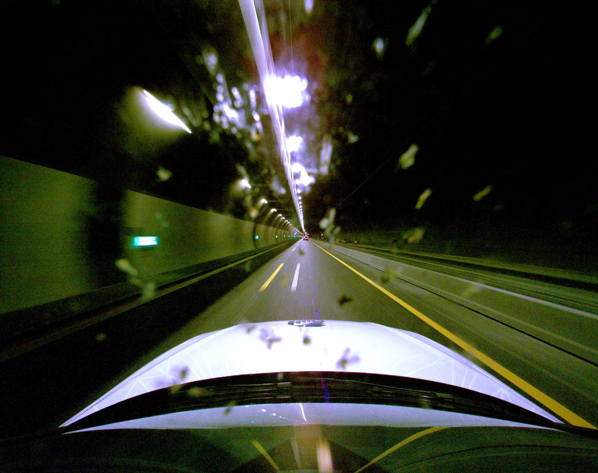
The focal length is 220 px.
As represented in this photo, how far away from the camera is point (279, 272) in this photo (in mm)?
9528

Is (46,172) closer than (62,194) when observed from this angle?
Yes

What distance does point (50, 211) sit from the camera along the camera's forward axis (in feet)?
17.3

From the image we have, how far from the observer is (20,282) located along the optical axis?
4620 mm

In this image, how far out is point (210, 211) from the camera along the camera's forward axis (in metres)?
13.8

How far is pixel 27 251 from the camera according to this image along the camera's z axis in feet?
15.9

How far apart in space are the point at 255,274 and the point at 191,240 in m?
5.07

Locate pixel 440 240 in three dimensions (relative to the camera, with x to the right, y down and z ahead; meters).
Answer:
(10.94, 0.42, 17.78)

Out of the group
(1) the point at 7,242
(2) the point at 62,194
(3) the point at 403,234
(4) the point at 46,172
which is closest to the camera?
(1) the point at 7,242

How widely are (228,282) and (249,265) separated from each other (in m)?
4.50

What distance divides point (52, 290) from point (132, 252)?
270 centimetres

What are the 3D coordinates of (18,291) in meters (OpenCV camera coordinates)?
(-5.78, 1.12, 4.54)

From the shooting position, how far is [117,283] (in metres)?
6.79

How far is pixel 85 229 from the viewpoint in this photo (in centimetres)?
615

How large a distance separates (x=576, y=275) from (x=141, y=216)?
15368 mm

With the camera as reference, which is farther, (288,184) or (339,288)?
(288,184)

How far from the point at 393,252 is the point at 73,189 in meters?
19.6

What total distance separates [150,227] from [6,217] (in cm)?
424

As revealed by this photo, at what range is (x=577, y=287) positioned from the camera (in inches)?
243

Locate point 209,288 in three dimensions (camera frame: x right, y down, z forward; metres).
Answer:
(-2.86, 1.60, 6.80)

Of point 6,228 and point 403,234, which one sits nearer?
point 6,228

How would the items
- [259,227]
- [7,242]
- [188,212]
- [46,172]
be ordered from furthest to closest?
[259,227] → [188,212] → [46,172] → [7,242]

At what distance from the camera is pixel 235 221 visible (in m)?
19.2
